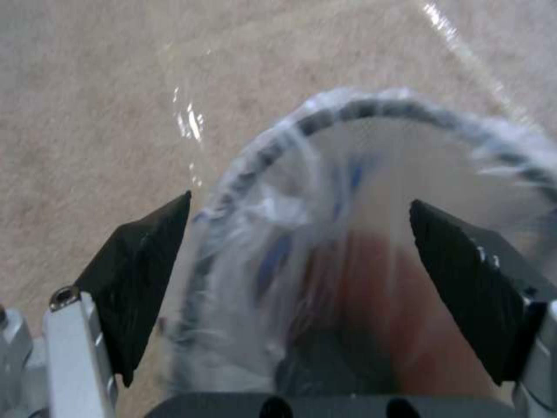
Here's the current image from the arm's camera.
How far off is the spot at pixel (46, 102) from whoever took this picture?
Roughly 501 millimeters

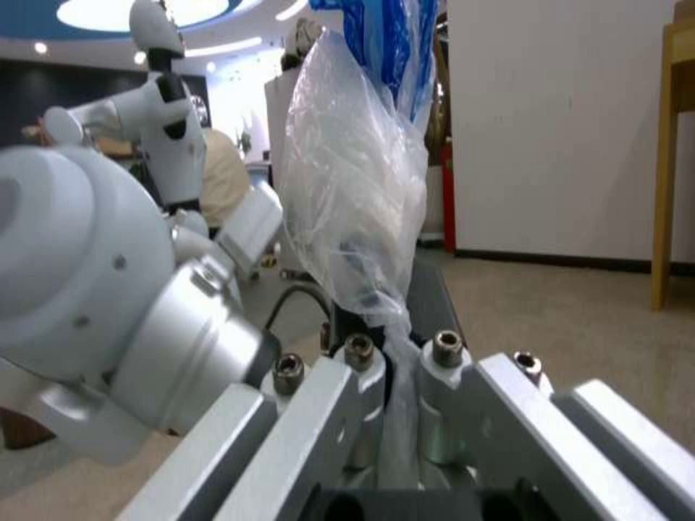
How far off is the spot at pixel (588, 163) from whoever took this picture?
Roughly 1809 millimeters

